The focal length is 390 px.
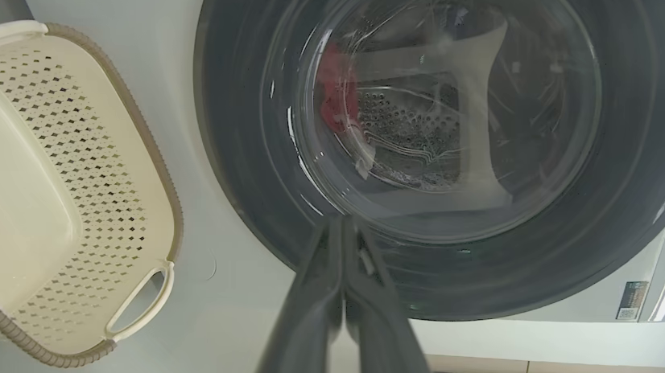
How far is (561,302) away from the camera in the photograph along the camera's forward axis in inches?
16.60

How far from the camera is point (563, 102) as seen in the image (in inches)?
13.39

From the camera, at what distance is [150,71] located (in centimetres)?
37.1

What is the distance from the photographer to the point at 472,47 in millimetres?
349

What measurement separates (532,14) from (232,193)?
0.31 metres

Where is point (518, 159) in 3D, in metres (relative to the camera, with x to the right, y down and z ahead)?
(0.183, -0.027, 0.382)

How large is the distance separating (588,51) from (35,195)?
546 millimetres

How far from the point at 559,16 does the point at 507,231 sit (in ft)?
0.66

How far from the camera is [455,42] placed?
35.2 cm

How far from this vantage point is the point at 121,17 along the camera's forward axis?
350 mm

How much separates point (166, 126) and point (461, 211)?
323 millimetres

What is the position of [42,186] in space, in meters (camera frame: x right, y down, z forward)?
(-0.307, 0.000, 0.410)

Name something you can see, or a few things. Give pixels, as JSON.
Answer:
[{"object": "door", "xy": [254, 156]}]

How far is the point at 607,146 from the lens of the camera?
330 millimetres

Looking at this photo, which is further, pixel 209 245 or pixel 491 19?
pixel 209 245

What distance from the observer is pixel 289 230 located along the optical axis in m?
0.42
